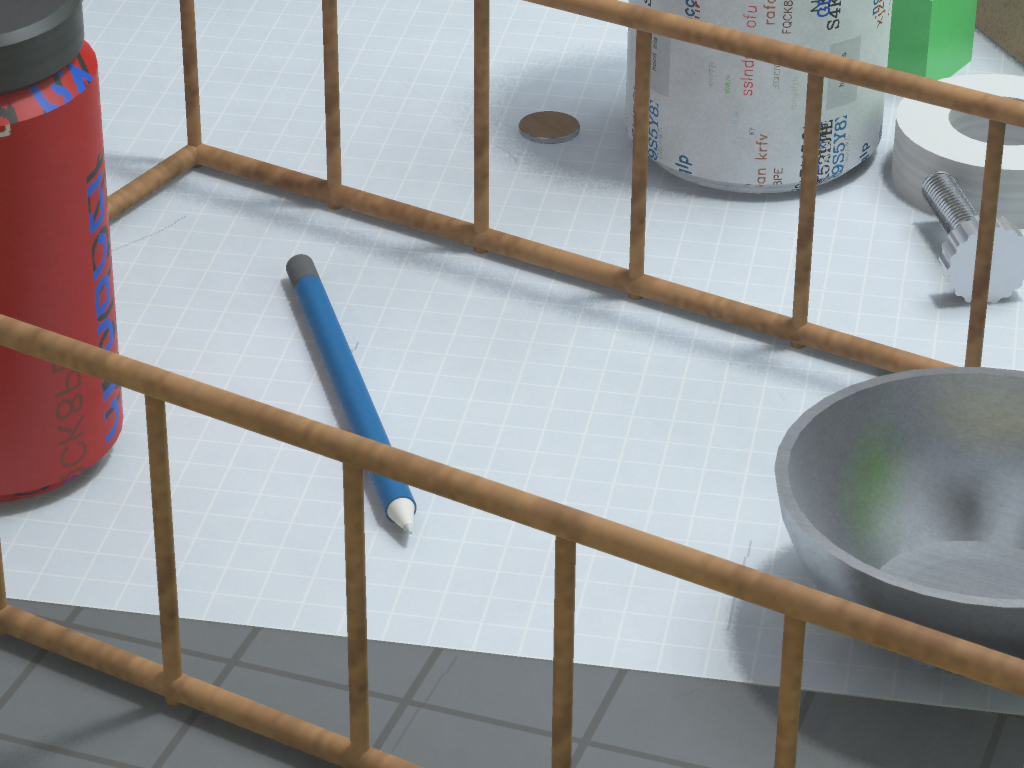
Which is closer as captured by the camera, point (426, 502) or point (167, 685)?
point (167, 685)

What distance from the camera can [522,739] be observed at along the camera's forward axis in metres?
0.655

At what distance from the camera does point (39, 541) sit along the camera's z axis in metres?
0.718

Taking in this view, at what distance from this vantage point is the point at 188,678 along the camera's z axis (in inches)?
25.99

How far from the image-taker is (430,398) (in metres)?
0.774

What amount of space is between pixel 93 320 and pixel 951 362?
22.9cm

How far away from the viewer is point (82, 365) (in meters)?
0.626

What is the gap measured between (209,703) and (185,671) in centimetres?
2.2

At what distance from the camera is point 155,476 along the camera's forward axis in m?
0.632

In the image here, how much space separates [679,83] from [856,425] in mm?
180

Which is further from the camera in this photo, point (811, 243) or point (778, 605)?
point (811, 243)

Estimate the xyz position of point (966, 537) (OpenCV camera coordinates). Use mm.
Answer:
(108, 37, 713)

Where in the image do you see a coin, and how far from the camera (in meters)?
[549, 127], 0.903 meters

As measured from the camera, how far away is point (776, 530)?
2.374 ft

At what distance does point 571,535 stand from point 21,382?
18.8 cm

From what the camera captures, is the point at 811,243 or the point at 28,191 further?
the point at 811,243

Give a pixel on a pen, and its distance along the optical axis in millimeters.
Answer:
[347, 382], 766 millimeters

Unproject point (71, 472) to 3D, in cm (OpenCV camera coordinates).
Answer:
(-10.8, 2.2, 73.0)

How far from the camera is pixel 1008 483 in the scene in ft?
2.346
